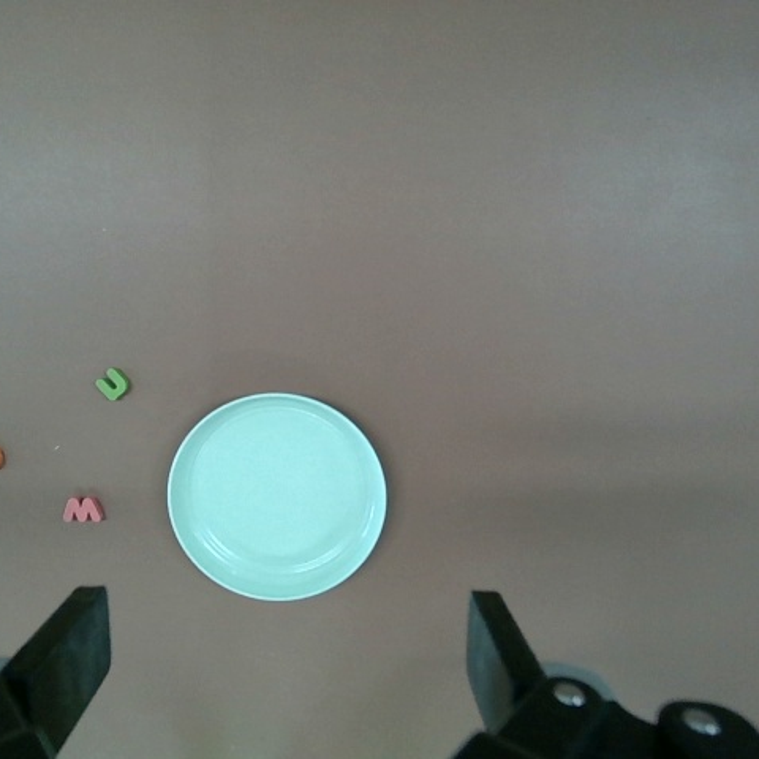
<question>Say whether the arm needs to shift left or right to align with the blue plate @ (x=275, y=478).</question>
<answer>left</answer>
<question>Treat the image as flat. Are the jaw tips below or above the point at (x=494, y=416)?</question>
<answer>below</answer>
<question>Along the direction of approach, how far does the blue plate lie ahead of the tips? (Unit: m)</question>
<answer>0.40 m</answer>
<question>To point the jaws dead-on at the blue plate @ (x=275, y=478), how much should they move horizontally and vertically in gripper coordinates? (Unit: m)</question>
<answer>left by 0.04 m and down by 0.08 m</answer>
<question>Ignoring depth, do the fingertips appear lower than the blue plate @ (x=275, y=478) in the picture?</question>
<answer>yes</answer>
